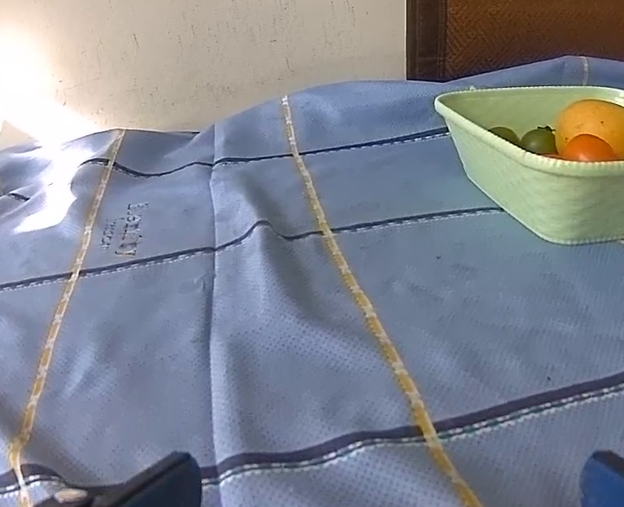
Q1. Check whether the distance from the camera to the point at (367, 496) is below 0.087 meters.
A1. no

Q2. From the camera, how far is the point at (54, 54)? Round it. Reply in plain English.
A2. Along the camera's viewing axis, the point at (54, 54) is 0.51 meters out.

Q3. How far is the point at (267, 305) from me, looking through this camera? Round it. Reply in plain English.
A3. The camera is separated from the point at (267, 305) by 0.27 meters.

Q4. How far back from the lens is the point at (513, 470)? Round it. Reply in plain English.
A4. The point at (513, 470) has a depth from the camera of 0.18 meters.

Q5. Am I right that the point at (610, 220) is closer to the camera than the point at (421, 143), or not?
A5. yes

